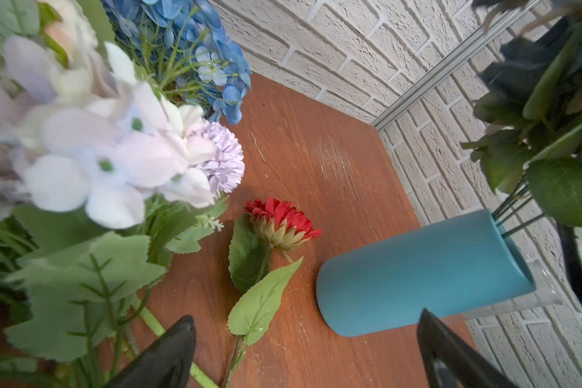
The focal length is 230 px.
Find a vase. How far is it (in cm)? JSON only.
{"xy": [420, 275], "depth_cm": 21.6}
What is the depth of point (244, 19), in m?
0.402
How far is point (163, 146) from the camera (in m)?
0.094
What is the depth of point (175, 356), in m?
0.076
